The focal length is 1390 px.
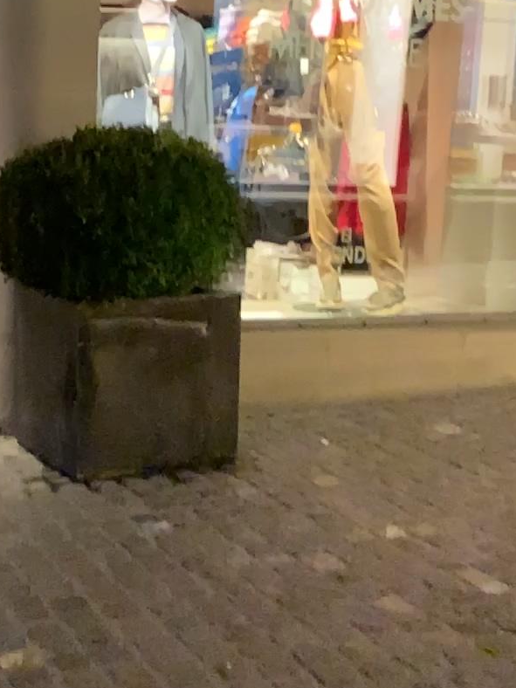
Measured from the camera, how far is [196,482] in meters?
4.52

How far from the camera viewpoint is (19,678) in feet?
9.82

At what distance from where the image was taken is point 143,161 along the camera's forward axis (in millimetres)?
4374

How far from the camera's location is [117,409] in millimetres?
4455

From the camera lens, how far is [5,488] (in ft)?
14.5

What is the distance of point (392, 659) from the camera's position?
10.5 ft

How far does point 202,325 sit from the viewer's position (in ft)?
15.0
